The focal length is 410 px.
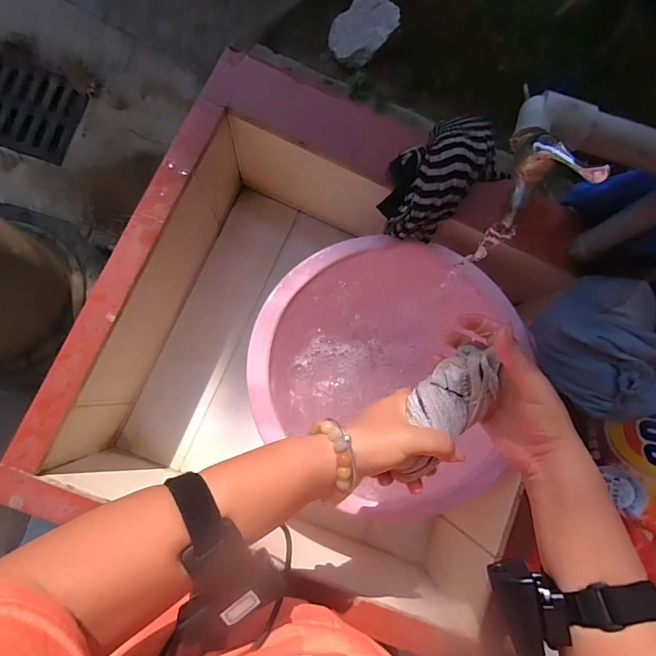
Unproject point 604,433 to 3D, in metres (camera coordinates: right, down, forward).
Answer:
(0.415, 0.159, 0.603)

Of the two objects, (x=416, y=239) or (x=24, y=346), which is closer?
(x=416, y=239)

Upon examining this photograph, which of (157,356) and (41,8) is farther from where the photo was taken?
(41,8)

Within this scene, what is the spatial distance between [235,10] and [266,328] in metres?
1.30

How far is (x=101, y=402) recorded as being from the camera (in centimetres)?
51.4

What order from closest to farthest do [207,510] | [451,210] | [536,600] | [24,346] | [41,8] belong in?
1. [207,510]
2. [536,600]
3. [451,210]
4. [24,346]
5. [41,8]

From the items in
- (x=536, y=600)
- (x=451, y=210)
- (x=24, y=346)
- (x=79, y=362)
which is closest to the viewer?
(x=536, y=600)

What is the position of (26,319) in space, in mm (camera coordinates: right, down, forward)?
(-614, -16, 863)

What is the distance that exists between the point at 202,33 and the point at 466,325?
1512 millimetres

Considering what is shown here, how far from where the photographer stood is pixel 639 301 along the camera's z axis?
443 millimetres

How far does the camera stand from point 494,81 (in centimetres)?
141.2

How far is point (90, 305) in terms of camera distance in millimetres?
452

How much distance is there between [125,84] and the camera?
1418 mm

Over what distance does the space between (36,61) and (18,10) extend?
0.16 metres

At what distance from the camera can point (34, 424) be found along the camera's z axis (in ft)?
1.41

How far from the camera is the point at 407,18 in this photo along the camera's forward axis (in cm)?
140.0

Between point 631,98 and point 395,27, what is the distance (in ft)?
2.88

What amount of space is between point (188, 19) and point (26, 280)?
109.5 cm

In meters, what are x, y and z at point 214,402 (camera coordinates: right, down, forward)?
(-0.171, 0.114, 0.625)

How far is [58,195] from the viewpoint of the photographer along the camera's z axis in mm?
1353

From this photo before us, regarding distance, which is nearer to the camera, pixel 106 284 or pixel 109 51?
pixel 106 284

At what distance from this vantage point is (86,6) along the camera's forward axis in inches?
54.62

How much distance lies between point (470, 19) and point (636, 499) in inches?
61.38
